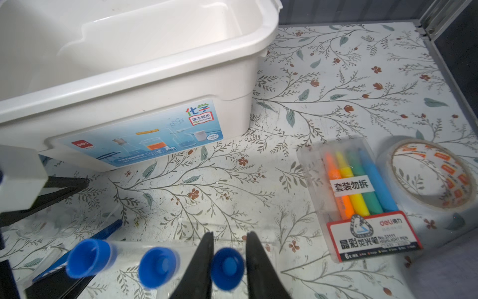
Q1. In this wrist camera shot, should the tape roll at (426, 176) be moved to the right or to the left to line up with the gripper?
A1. Left

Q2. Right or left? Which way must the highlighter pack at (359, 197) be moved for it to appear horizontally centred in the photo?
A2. Left

